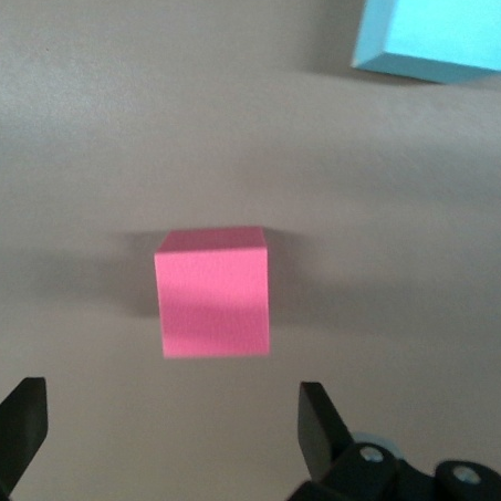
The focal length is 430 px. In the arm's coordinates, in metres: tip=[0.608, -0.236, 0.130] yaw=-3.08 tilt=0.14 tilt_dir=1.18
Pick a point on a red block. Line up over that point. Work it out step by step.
Red block: pixel (212, 291)
Going straight down, the gripper lands at: (189, 326)
Error right in the image ~ 0.012 m
Error up in the image ~ 0.020 m
Image right, in the arm's axes = (cos(yaw), sin(yaw)) = (cos(-3.08), sin(-3.08)) = (-0.998, -0.062)
Image up, in the arm's axes = (-sin(yaw), cos(yaw)) = (0.062, -0.998)
Move = error right * image right + error up * image up = 0.012 * (-0.998, -0.062) + 0.020 * (0.062, -0.998) = (-0.011, -0.021) m
Goal = tip + move = (0.608, -0.236) + (-0.011, -0.021) = (0.597, -0.257) m
Length of the move = sqrt((-0.011)**2 + (-0.021)**2) = 0.024 m
Already lined up (within 0.02 m)? 0.024 >= 0.02, so no
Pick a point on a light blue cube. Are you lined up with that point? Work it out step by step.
Light blue cube: pixel (447, 20)
Going straight down, the gripper lands at: (189, 326)
Error right in the image ~ 0.118 m
Error up in the image ~ 0.149 m
Image right, in the arm's axes = (cos(yaw), sin(yaw)) = (cos(-3.08), sin(-3.08)) = (-0.998, -0.062)
Image up, in the arm's axes = (-sin(yaw), cos(yaw)) = (0.062, -0.998)
Move = error right * image right + error up * image up = 0.118 * (-0.998, -0.062) + 0.149 * (0.062, -0.998) = (-0.109, -0.156) m
Goal = tip + move = (0.608, -0.236) + (-0.109, -0.156) = (0.499, -0.392) m
Length of the move = sqrt((-0.109)**2 + (-0.156)**2) = 0.190 m
Lined up (within 0.02 m)? 0.190 >= 0.02, so no
